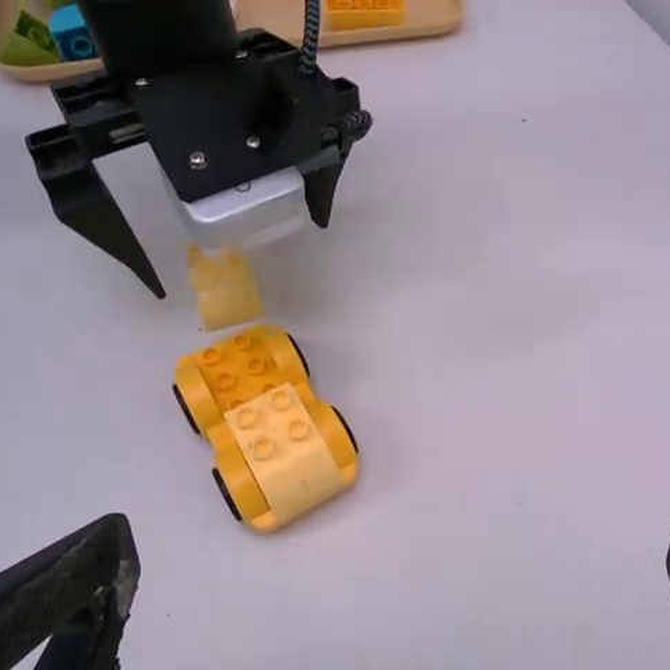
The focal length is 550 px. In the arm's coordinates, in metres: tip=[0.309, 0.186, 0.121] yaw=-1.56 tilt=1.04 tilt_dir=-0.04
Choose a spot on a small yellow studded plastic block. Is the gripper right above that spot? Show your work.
Small yellow studded plastic block: pixel (224, 282)
Spot straight below the gripper: (375, 636)
Gap right in the image ≈ -0.084 m
Gap up in the image ≈ 0.164 m
Image right, in the arm's axes = (cos(yaw), sin(yaw)) = (cos(-1.56), sin(-1.56)) = (0.011, -1.000)
Image up, in the arm's axes = (-sin(yaw), cos(yaw)) = (1.000, 0.011)
Move = gap right × image right + gap up × image up = -0.084 × (0.011, -1.000) + 0.164 × (1.000, 0.011) = (0.163, 0.086) m
Target = tip + move = (0.309, 0.186) + (0.163, 0.086) = (0.472, 0.272) m
Distance to move = √(0.163² + 0.086²) = 0.184 m
Lined up (within 0.02 m)? 0.184 ≥ 0.02, so no
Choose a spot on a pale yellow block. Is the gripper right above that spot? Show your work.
Pale yellow block: pixel (279, 440)
Spot straight below the gripper: (375, 636)
Gap right in the image ≈ -0.042 m
Gap up in the image ≈ 0.068 m
Image right, in the arm's axes = (cos(yaw), sin(yaw)) = (cos(-1.56), sin(-1.56)) = (0.011, -1.000)
Image up, in the arm's axes = (-sin(yaw), cos(yaw)) = (1.000, 0.011)
Move = gap right × image right + gap up × image up = -0.042 × (0.011, -1.000) + 0.068 × (1.000, 0.011) = (0.068, 0.043) m
Target = tip + move = (0.309, 0.186) + (0.068, 0.043) = (0.377, 0.229) m
Distance to move = √(0.068² + 0.043²) = 0.080 m
Lined up (within 0.02 m)? 0.080 ≥ 0.02, so no
